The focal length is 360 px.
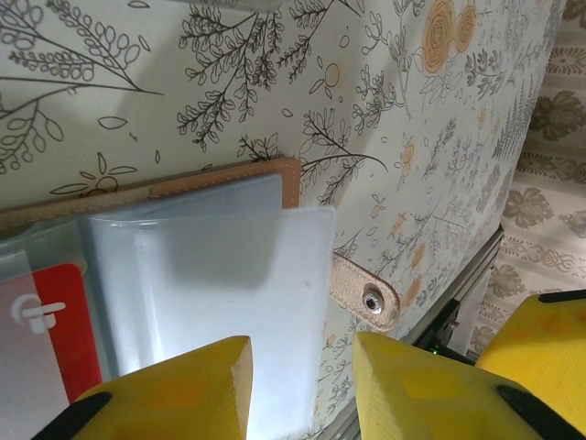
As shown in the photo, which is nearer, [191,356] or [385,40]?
[191,356]

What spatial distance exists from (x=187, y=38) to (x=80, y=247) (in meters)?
0.058

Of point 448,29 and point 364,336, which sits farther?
point 448,29

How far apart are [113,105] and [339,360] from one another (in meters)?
0.208

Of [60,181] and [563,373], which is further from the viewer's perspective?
[563,373]

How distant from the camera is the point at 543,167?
522mm

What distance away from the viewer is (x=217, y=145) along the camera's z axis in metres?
0.110

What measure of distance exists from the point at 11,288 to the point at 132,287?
0.026 meters

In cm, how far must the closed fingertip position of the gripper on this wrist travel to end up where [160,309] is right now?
4.0

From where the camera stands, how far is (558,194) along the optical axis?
519 millimetres

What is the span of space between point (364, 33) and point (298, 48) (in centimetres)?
4.1

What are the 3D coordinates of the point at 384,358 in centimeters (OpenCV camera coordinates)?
(1.9, 2.9, 7.5)

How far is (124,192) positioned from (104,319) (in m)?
0.033

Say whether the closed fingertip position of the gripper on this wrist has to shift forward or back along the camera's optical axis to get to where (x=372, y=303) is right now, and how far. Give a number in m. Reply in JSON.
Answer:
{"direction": "forward", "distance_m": 0.047}

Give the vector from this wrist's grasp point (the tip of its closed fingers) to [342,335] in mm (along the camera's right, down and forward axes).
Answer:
(28, 39, 134)

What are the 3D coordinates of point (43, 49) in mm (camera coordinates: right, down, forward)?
(-51, -34, 71)

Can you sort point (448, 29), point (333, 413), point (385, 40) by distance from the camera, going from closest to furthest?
1. point (385, 40)
2. point (448, 29)
3. point (333, 413)

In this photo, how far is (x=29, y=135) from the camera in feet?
0.241

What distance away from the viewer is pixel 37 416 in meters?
0.082

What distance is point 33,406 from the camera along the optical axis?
0.080 m

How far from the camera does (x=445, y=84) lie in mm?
225

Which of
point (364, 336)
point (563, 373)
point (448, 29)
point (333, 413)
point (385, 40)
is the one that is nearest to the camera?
point (364, 336)

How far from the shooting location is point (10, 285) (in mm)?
70

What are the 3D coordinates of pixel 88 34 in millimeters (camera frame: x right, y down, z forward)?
(-45, -40, 76)

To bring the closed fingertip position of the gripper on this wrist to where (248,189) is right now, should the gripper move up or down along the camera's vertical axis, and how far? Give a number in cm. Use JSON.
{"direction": "up", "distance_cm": 4.4}

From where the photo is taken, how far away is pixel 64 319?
0.079 meters

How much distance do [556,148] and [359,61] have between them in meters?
0.494
